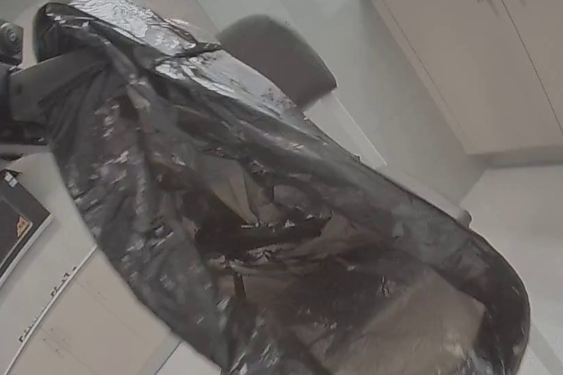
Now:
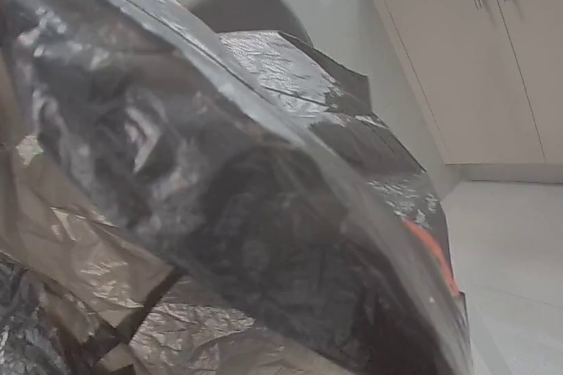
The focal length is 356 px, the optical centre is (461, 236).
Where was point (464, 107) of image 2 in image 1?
[480, 98]
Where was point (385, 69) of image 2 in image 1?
[396, 71]
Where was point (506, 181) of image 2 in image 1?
[530, 163]
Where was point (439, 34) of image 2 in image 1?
[445, 30]
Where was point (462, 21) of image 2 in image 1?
[465, 15]
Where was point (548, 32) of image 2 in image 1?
[553, 16]
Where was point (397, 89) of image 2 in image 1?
[412, 89]
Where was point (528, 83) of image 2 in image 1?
[540, 67]
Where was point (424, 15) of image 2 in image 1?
[428, 14]
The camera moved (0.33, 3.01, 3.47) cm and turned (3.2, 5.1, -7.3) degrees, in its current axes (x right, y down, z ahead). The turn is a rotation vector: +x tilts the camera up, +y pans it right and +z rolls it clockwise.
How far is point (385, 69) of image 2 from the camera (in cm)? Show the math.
Match in image 1: (396, 71)
Lens distortion: too large to triangulate
Depth by eye: about 105.4 cm
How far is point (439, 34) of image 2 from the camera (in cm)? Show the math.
Match in image 1: (445, 30)
Lens distortion: too large to triangulate
Depth by eye: about 92.8 cm
